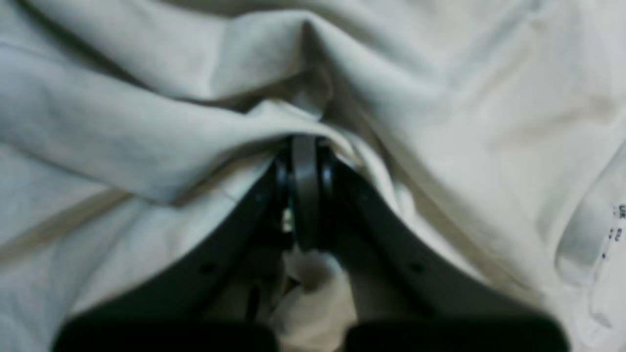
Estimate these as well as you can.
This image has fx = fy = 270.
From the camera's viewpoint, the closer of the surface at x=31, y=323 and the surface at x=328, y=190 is the surface at x=328, y=190.
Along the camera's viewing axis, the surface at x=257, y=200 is 83 mm out.
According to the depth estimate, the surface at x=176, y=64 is 100 mm from the camera.
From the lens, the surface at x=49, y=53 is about 97 mm away.
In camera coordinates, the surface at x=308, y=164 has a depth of 95 mm.
